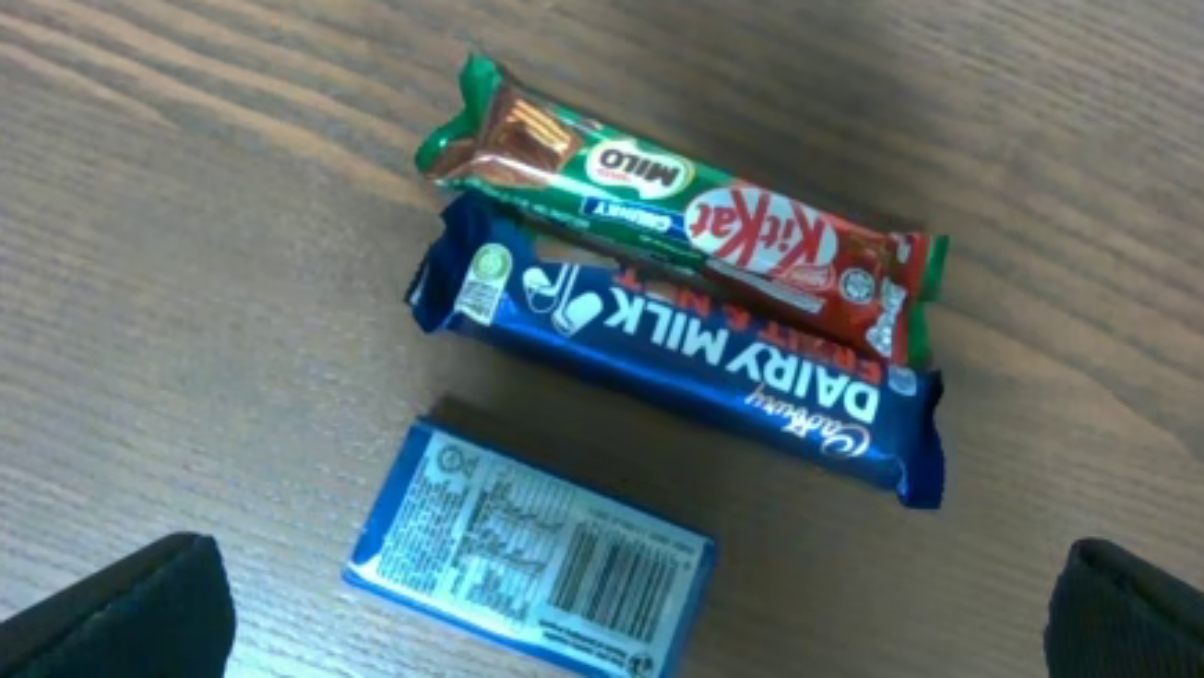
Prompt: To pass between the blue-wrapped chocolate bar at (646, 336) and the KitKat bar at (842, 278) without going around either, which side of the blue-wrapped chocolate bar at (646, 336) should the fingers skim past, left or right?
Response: Right.

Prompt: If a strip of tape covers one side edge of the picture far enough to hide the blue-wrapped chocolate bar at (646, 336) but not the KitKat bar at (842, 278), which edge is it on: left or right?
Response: Left.

